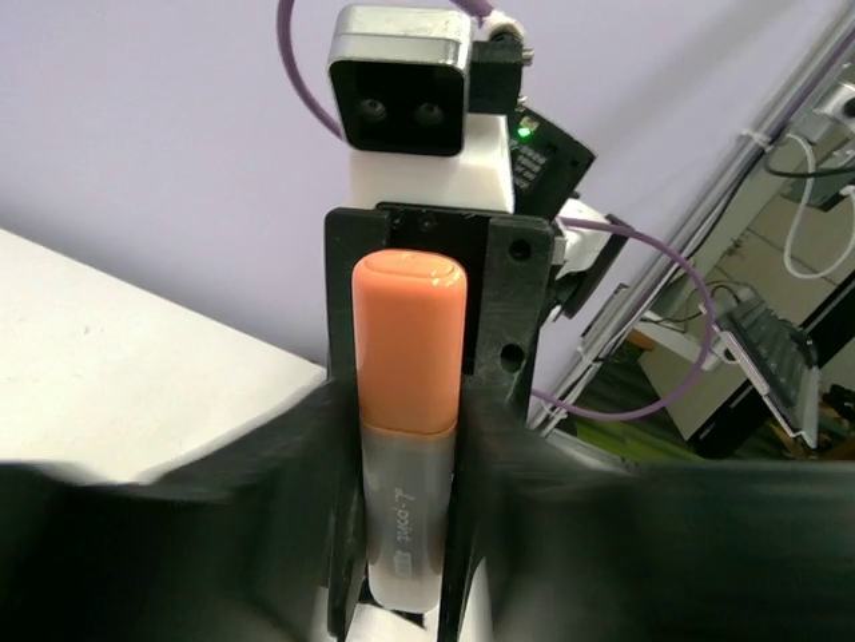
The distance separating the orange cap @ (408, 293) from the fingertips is 5.4 centimetres.
